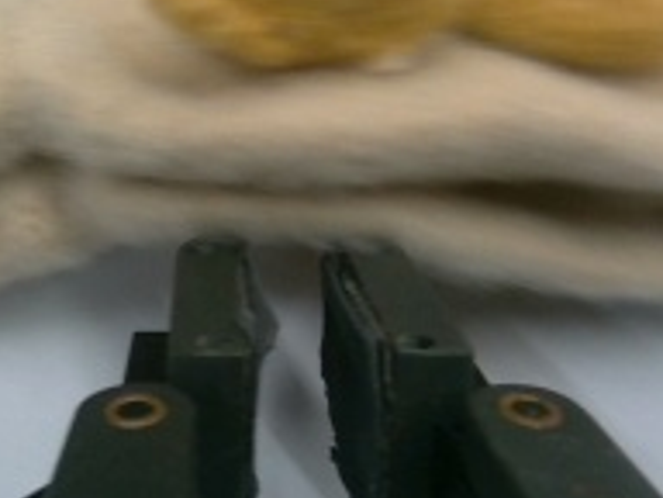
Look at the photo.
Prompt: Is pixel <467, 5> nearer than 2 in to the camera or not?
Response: no

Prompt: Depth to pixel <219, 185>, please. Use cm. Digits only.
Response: 9.7

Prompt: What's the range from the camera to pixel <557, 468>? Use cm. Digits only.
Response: 6.4

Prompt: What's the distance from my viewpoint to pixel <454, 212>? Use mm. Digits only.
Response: 100

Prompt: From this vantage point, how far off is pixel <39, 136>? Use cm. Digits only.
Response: 10.7

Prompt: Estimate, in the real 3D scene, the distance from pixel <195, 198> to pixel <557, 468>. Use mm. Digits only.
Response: 55

